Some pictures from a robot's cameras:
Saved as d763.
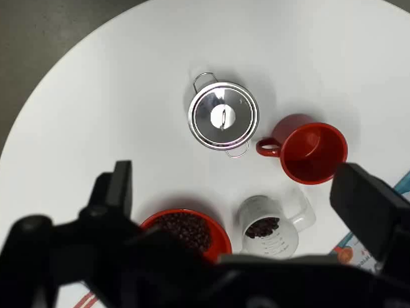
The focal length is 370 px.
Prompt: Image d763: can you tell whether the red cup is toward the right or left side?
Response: right

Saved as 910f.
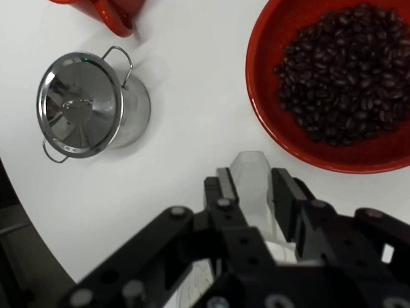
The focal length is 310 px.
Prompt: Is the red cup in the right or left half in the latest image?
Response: left

